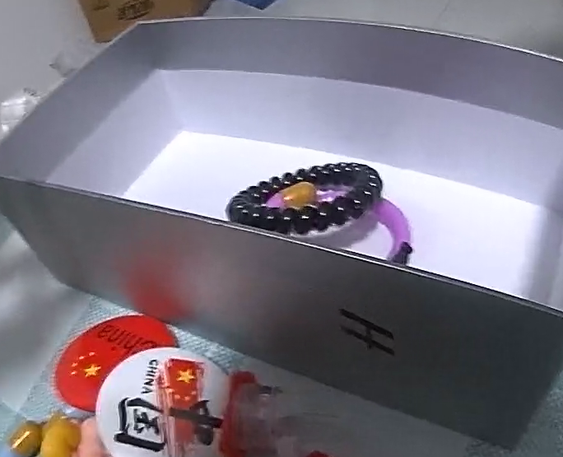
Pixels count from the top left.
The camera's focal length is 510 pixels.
> Is the surface at x=326, y=431 farther from the camera than the box at pixel x=313, y=294, or is it the other way around? Reply in plain English.
The surface at x=326, y=431, it's more distant.
> Is the white badge at pixel x=156, y=417 farther from the camera than the red badge at pixel x=99, y=352, or is it the other way around? Reply in plain English.
The red badge, it's more distant.
> Is the surface at x=31, y=102 farther from the camera than the surface at x=164, y=142, or is it the other way around? Reply in plain English.
The surface at x=31, y=102, it's more distant.
> Is the surface at x=110, y=97 farther from the camera than the surface at x=548, y=246, or is it the other way around? Reply in plain English.
The surface at x=110, y=97, it's more distant.
